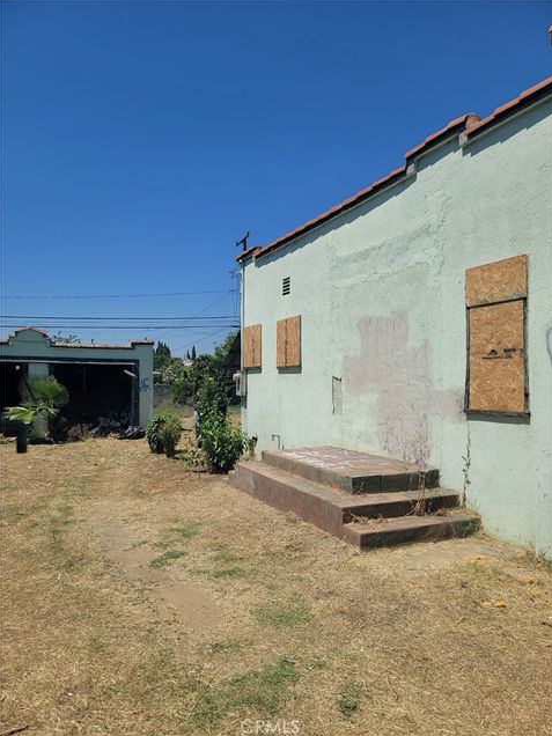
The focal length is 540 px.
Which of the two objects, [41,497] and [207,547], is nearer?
[207,547]

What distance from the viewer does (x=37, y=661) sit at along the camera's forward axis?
3.35 m

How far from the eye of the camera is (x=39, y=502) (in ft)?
28.3

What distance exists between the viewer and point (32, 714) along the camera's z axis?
280 cm

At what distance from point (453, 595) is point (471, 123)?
4826 mm

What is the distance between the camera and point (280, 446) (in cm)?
1096

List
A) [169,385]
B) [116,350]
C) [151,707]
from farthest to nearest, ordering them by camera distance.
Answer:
[169,385]
[116,350]
[151,707]

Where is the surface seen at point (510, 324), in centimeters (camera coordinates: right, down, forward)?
(232, -43, 533)

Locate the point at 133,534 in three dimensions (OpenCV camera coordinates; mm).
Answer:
(-1701, 1984, 6459)

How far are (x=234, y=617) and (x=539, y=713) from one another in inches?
79.9

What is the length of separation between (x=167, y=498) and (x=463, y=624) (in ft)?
18.8

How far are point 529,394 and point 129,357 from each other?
16.7 m

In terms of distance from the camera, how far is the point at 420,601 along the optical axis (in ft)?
13.3

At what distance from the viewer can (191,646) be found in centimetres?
349

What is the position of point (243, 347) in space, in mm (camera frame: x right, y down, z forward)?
(-775, -484, 12914)

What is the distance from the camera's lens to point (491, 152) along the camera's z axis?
564 centimetres

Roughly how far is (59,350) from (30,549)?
14.3 m

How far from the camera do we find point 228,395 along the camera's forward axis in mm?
15308

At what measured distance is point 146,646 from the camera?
11.5 ft

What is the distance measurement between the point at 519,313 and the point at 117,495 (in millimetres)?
6832

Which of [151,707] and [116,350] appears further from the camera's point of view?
[116,350]

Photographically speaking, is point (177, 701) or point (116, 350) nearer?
point (177, 701)

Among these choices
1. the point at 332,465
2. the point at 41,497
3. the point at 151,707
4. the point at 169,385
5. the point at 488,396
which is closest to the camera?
the point at 151,707
